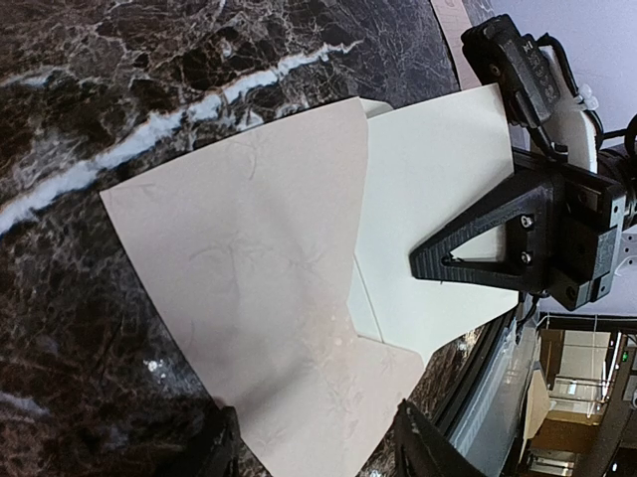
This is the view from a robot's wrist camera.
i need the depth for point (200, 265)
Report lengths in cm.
8.9 centimeters
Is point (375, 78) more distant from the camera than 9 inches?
Nope
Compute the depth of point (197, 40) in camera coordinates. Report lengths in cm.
8.6 centimeters
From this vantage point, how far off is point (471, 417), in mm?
276 millimeters
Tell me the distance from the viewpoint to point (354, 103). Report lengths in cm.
14.0 centimeters
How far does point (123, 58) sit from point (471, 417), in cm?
36.4 centimeters
